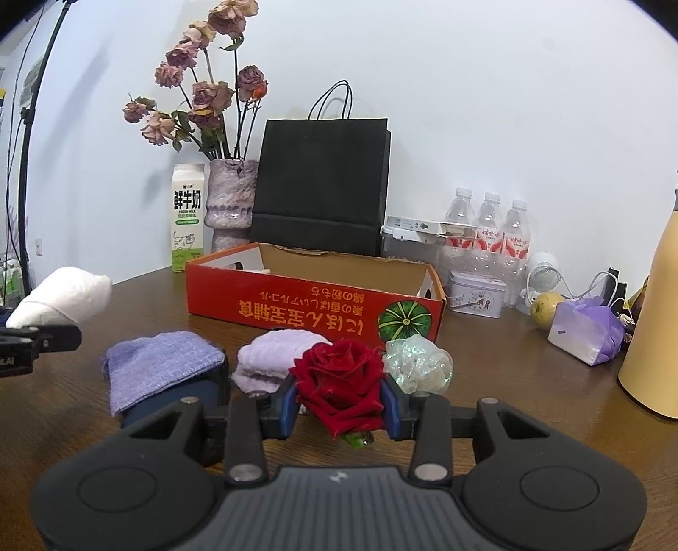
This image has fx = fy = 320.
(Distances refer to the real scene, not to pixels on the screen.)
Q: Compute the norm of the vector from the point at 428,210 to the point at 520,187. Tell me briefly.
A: Somewhere around 8.6 inches.
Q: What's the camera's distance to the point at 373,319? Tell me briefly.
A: About 13.7 inches.
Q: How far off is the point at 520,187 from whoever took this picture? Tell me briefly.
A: 22.2 inches, roughly.
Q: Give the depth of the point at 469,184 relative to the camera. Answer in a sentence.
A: It's roughly 23.3 inches from the lens.
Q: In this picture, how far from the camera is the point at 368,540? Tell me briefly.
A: Approximately 1.5 inches.
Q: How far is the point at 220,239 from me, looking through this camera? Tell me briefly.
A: About 24.8 inches from the camera.
